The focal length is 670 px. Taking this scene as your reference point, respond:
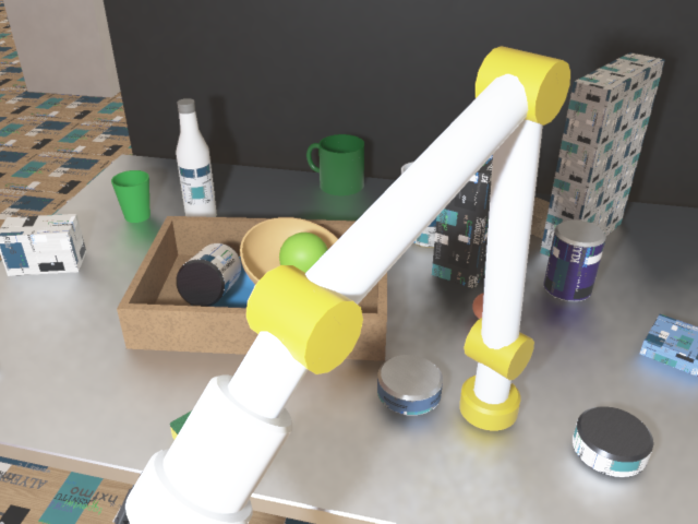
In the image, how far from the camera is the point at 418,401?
85.6 centimetres

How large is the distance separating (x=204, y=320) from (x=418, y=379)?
0.306 metres

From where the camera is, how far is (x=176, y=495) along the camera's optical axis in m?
0.451

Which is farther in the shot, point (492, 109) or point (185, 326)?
point (185, 326)

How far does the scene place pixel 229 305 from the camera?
3.452ft

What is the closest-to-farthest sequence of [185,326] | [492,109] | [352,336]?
[352,336] → [492,109] → [185,326]

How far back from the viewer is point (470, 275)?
43.11 inches

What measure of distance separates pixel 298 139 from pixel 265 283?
1.064m

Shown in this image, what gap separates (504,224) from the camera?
0.684m

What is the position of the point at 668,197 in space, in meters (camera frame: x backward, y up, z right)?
(-1.393, 0.131, 0.641)

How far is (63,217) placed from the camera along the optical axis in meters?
1.132

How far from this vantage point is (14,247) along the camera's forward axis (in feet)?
3.592

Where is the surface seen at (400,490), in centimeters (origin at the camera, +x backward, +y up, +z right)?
(-77.9, -26.3, 5.9)

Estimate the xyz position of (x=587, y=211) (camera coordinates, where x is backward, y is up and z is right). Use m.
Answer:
(-1.115, 0.082, 0.386)

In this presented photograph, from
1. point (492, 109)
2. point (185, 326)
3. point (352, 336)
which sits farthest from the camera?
point (185, 326)

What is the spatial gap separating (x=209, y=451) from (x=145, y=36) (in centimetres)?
120.5

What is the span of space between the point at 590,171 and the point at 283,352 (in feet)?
2.509

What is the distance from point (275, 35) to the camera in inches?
53.90

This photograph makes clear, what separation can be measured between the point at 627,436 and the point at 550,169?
0.726 m

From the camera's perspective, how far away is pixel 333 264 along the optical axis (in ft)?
1.554

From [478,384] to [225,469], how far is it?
18.33 inches
